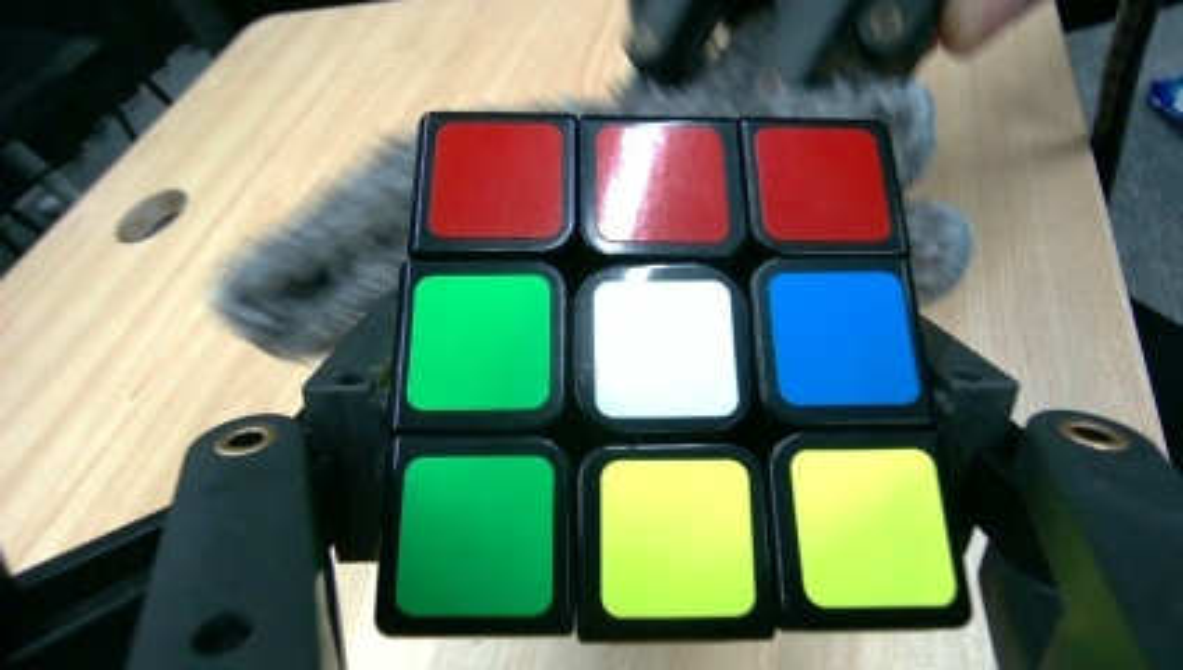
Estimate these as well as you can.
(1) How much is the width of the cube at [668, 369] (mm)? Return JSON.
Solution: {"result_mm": 20}
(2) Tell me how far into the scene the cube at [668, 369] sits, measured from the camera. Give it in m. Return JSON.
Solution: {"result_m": 0.071}
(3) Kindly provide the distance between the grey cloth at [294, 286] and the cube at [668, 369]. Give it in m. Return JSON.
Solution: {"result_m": 0.077}
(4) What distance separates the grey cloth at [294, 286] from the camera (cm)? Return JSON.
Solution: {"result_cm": 11.2}
